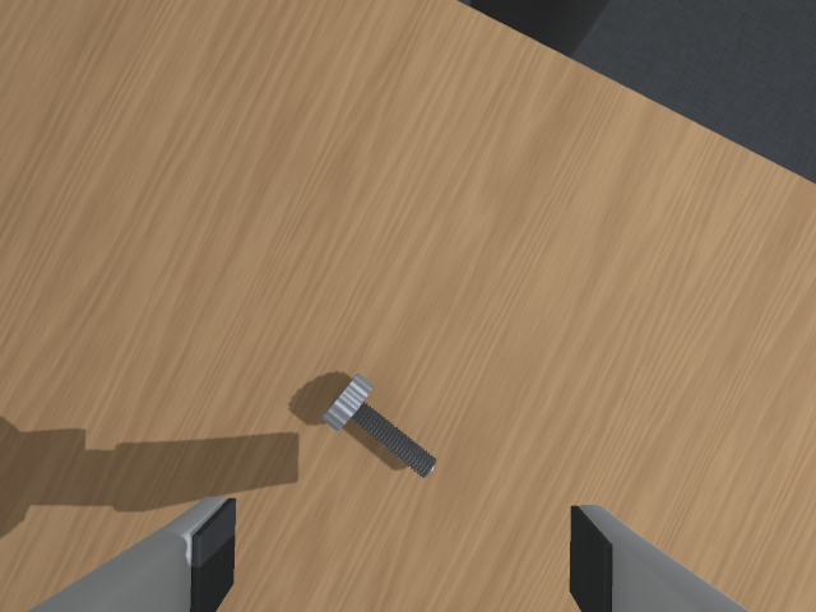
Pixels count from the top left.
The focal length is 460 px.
In the wrist-mounted camera's picture, how far above or below the tool's aim does the bolt appear, in cm? Tell me briefly.
Answer: Moving 0.8 centimetres up aligns it.
Can you tell me how I should move the hand, sideways, vertically and forward or back, to get to pixel [481, 315], in cm? Tell me briefly.
Answer: Travel 4.1 centimetres right, 6.3 centimetres up and 11.9 centimetres forward.
Is the fingertip distance to pixel [533, 462] shorter than 20 centimetres?
Answer: yes
